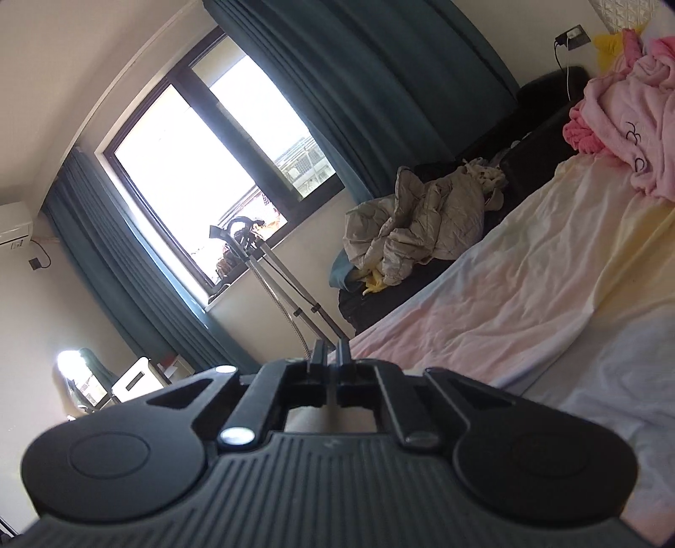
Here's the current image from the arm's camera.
Comparing the spot at pixel column 198, row 17 and the spot at pixel column 524, row 244, the smaller distance from the camera belongs to the spot at pixel column 524, row 244.
In this image, the depth of the spot at pixel column 472, row 28 is roughly 1.28 m.
The scene depth at the spot at pixel column 59, row 287 is 1.59 m.
Of the spot at pixel column 157, row 83 and the spot at pixel column 373, row 234, the more remote from the camera is the spot at pixel column 157, row 83.
Measured point to point, the spot at pixel column 373, row 234 and the spot at pixel column 59, row 287 are 2.11 m apart.
The straight-line distance between the spot at pixel column 157, row 83 and the spot at pixel column 318, row 247 is 1.59 m.
Seen from the camera, the spot at pixel column 318, row 247 lies at a depth of 1.76 m.
The spot at pixel column 524, row 244 and the spot at pixel column 198, row 17 sit about 2.15 m from each other.
